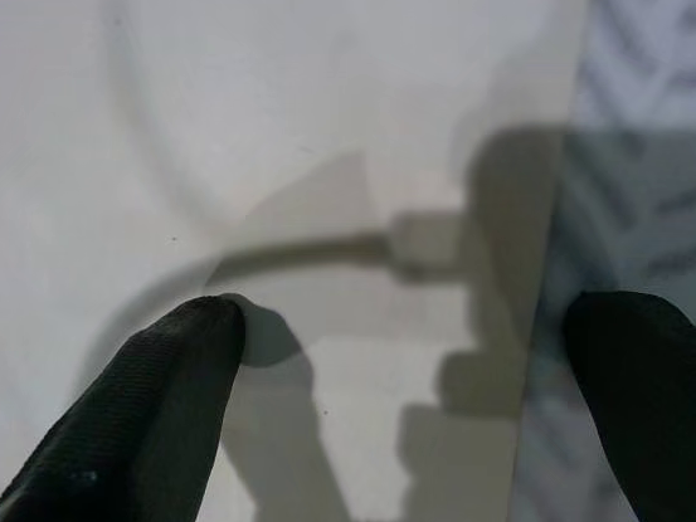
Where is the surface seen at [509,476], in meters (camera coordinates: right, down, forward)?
(0.034, 0.045, 0.104)

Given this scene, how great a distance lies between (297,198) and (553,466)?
0.248 ft

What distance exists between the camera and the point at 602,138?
9.1 cm

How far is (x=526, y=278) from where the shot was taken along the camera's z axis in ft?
0.317

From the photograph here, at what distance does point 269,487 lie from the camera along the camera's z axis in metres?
0.114

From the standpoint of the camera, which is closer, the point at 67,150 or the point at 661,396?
the point at 661,396

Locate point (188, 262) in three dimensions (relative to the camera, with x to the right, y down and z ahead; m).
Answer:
(-0.033, 0.000, 0.108)

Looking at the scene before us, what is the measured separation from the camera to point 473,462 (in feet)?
0.346

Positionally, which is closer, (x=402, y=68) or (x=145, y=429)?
(x=145, y=429)

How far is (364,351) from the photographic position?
0.348 ft

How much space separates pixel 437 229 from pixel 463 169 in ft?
0.041

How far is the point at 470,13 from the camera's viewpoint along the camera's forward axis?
3.56 inches

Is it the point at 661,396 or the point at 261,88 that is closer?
the point at 661,396

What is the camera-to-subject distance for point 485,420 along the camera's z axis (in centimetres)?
10.3

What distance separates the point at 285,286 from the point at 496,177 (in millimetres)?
47

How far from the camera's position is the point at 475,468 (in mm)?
106

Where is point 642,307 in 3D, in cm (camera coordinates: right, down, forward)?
(4.8, 0.8, 7.9)

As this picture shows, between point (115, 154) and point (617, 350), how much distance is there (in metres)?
0.102

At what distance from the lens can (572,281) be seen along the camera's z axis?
9.5 cm

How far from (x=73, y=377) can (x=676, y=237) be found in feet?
0.426

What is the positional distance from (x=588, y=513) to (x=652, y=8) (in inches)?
3.84
